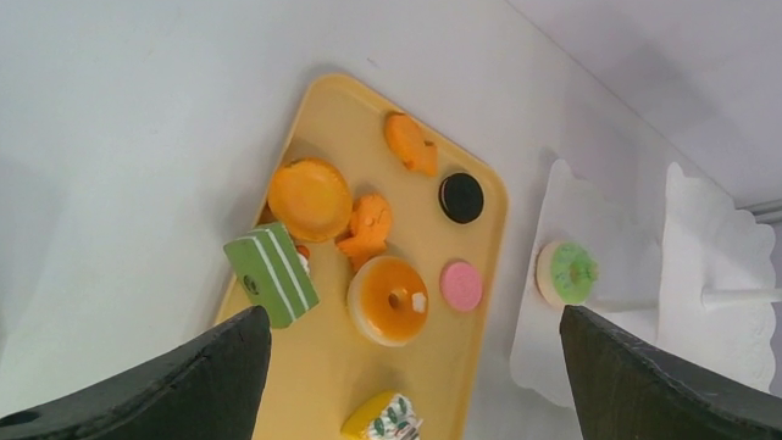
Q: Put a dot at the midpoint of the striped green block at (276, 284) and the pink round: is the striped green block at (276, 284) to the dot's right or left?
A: Left.
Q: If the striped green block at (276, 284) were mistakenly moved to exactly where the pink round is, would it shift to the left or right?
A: Right.
